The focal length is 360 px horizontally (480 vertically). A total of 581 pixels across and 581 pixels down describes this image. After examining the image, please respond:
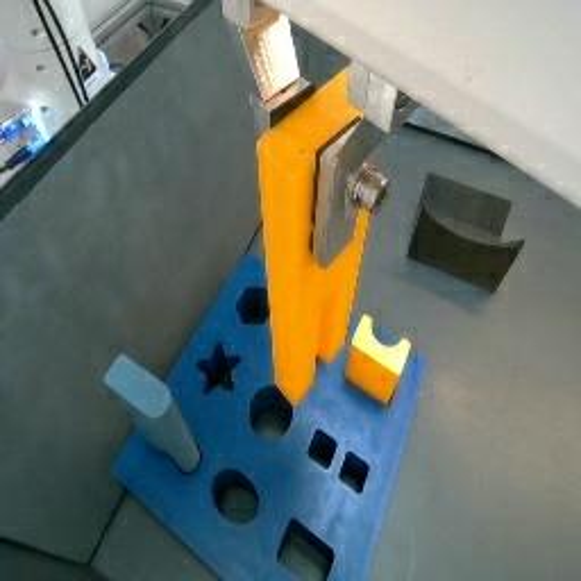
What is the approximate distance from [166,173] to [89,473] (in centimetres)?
25.7

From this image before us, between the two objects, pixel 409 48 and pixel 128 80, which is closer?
pixel 409 48

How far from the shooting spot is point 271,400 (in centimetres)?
37.9

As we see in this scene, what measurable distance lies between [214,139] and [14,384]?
308 mm

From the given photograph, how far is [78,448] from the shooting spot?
1.096 ft

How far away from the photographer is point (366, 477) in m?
0.334

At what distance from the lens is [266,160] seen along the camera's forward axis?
0.395 feet

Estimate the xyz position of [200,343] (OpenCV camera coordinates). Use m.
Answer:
(-0.089, 0.041, 0.382)

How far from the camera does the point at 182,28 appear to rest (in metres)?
0.461

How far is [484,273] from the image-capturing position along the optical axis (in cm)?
45.9

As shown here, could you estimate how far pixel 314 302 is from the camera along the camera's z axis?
172 mm

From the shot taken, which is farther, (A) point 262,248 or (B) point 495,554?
(A) point 262,248

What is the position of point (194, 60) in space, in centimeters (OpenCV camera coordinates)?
(-11.8, -22.9, 46.3)

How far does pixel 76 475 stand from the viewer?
0.331 metres

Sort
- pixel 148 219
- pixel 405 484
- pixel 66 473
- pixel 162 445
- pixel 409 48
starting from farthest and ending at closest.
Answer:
pixel 148 219 > pixel 405 484 > pixel 66 473 > pixel 162 445 > pixel 409 48

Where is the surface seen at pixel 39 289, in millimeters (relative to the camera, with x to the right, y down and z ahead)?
(-225, -2, 324)

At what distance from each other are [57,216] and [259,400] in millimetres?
241

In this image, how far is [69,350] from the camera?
13.23 inches

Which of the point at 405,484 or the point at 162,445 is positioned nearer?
the point at 162,445

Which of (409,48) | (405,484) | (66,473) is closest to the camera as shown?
(409,48)

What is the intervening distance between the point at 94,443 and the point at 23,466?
0.185ft

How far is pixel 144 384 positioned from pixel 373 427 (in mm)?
210

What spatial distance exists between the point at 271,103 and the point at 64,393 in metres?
0.312
